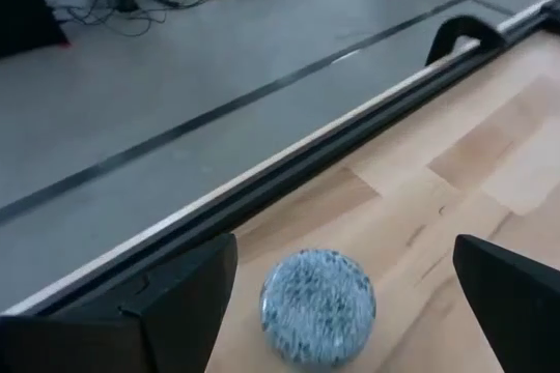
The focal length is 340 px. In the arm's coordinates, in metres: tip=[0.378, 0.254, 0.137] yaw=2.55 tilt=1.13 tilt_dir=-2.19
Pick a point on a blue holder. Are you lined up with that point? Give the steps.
Blue holder: pixel (317, 307)
Where the gripper would land if lowered straight down: (328, 335)
Gap right in the picture ≈ -0.005 m
Gap up in the picture ≈ 0.013 m
Picture right, in the arm's axes = (cos(yaw), sin(yaw)) = (cos(2.55), sin(2.55)) = (-0.830, 0.558)
Picture up, in the arm's axes = (-sin(yaw), cos(yaw)) = (-0.558, -0.830)
Move = gap right × picture right + gap up × picture up = -0.005 × (-0.830, 0.558) + 0.013 × (-0.558, -0.830) = (-0.003, -0.014) m
Target = tip + move = (0.378, 0.254) + (-0.003, -0.014) = (0.375, 0.240) m
Length of the move = √((-0.003)² + (-0.014)²) = 0.014 m
Lined up (within 0.02 m)? 0.014 < 0.02, so yes
